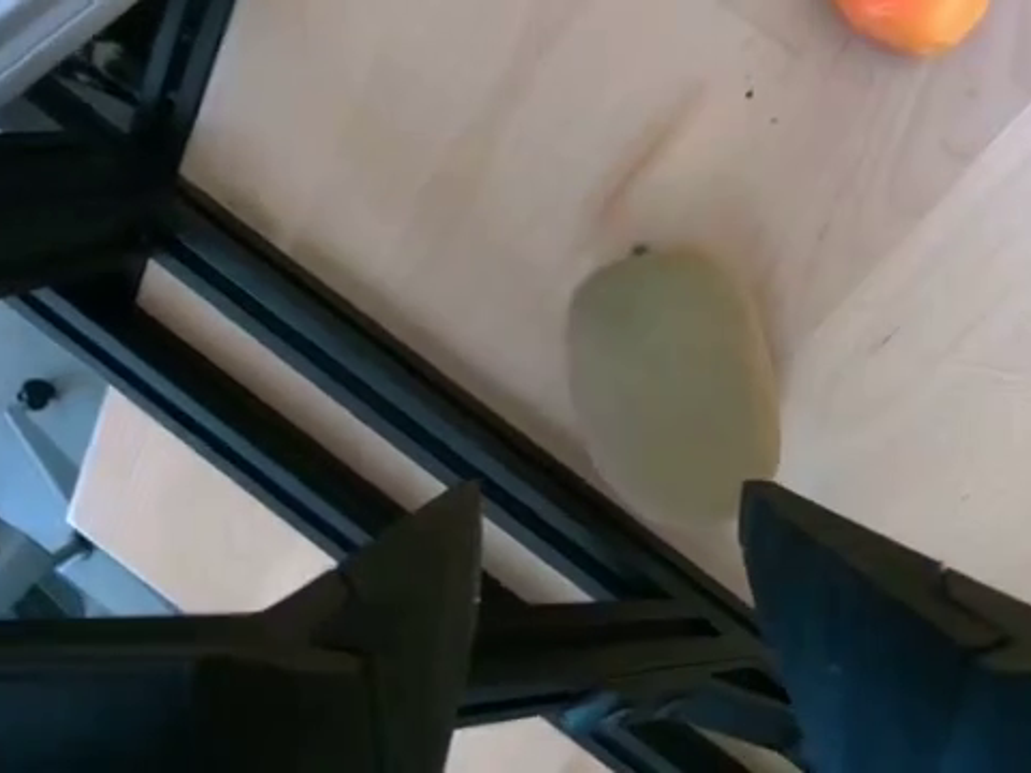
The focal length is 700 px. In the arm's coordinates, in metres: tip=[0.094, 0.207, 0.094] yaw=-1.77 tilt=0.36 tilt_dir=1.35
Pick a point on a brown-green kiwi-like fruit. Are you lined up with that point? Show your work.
Brown-green kiwi-like fruit: pixel (673, 387)
Going straight down, the gripper lands at: (671, 397)
Gap right in the picture ≈ 0.000 m
Gap up in the picture ≈ 0.002 m
Picture right, in the arm's axes = (cos(yaw), sin(yaw)) = (cos(-1.77), sin(-1.77)) = (-0.198, -0.980)
Picture up, in the arm's axes = (-sin(yaw), cos(yaw)) = (0.980, -0.198)
Move = gap right * picture right + gap up * picture up = 0.000 * (-0.198, -0.980) + 0.002 * (0.980, -0.198) = (0.002, 0.000) m
Target = tip + move = (0.094, 0.207) + (0.002, 0.000) = (0.096, 0.207) m
Distance to move = sqrt(0.002^2 + 0.000^2) = 0.002 m
Lined up (within 0.02 m)? 0.002 < 0.02, so yes
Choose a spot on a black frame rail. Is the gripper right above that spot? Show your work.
Black frame rail: pixel (389, 430)
Going straight down, the gripper lands at: (671, 397)
Gap right in the picture ≈ -0.089 m
Gap up in the picture ≈ -0.030 m
Picture right, in the arm's axes = (cos(yaw), sin(yaw)) = (cos(-1.77), sin(-1.77)) = (-0.198, -0.980)
Picture up, in the arm's axes = (-sin(yaw), cos(yaw)) = (0.980, -0.198)
Move = gap right * picture right + gap up * picture up = -0.089 * (-0.198, -0.980) + (-0.030) * (0.980, -0.198) = (-0.012, 0.093) m
Target = tip + move = (0.094, 0.207) + (-0.012, 0.093) = (0.082, 0.300) m
Distance to move = sqrt((-0.012)^2 + 0.093^2) = 0.094 m
Lined up (within 0.02 m)? 0.094 >= 0.02, so no
